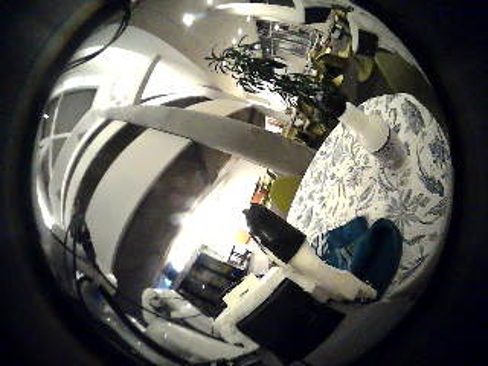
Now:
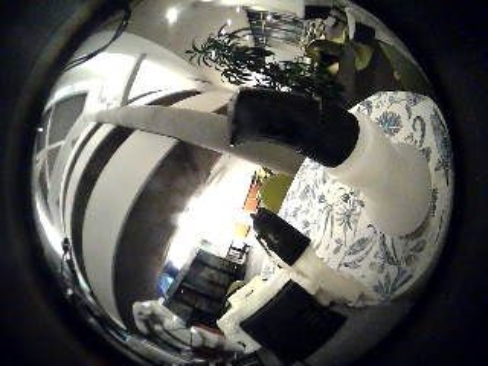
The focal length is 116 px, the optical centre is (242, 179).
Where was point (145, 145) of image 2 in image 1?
[157, 144]
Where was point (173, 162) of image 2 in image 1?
[183, 163]
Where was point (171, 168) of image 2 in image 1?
[181, 169]
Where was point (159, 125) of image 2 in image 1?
[172, 125]
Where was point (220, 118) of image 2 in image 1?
[233, 122]
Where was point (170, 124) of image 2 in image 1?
[183, 125]
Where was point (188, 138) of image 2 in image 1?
[201, 139]
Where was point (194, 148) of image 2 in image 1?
[205, 151]
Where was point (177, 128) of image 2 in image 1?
[191, 129]
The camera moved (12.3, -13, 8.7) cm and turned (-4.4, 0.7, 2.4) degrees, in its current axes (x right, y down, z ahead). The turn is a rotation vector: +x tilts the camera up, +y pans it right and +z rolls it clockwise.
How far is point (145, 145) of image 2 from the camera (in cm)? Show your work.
In image 1: (157, 144)
Lens distortion: too large to triangulate
Estimated depth ≈ 169.8 cm
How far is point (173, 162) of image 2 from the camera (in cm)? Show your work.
In image 1: (183, 163)
Lens distortion: too large to triangulate
Estimated depth ≈ 186.8 cm
